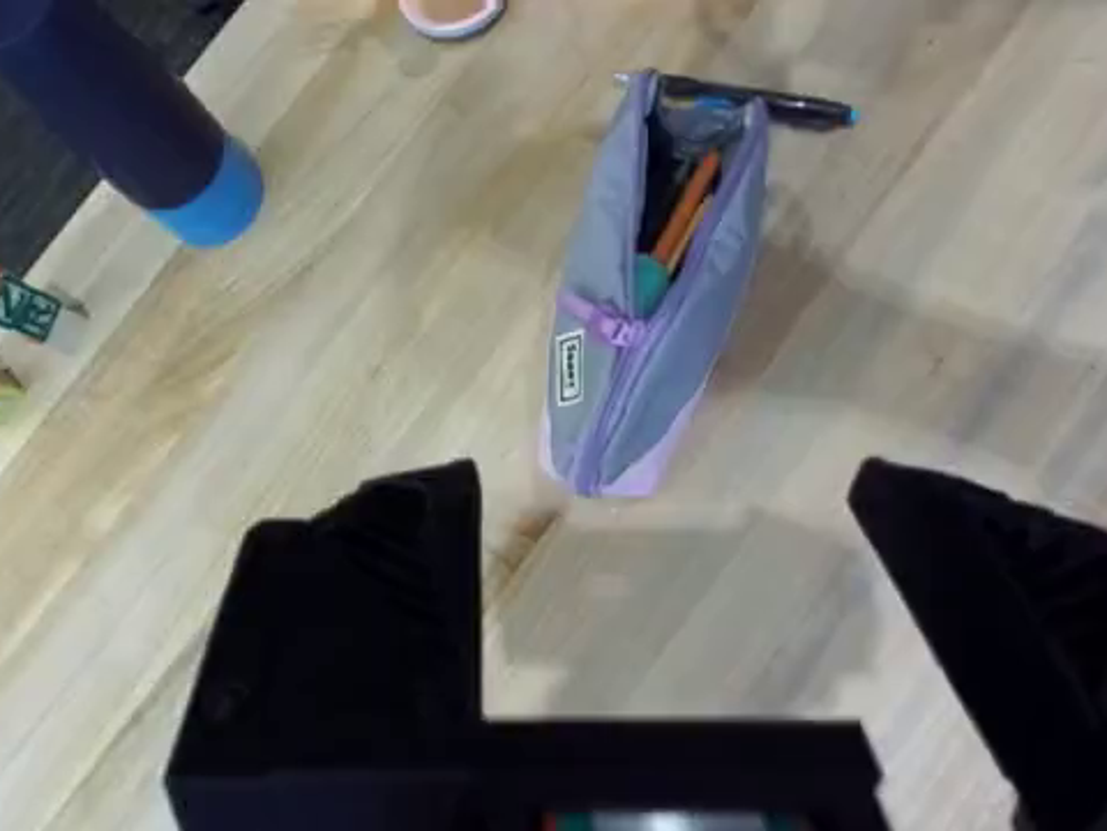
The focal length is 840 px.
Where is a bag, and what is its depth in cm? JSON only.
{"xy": [633, 354], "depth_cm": 40.6}
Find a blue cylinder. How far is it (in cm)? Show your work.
Location: (79, 68)
Edge pixels: (73, 146), (158, 58)
Span in the image = sqrt((158 - 73)**2 + (146 - 58)**2) = 122 px
Physical span ~ 6.6 cm
Distance from the camera = focal length * physical span / span in the image = 840 * 6.6 / 122 = 45.4 cm
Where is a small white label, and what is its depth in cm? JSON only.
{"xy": [566, 342], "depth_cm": 45.3}
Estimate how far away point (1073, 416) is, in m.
0.446
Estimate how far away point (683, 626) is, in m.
0.462
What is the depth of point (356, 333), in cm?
53.8
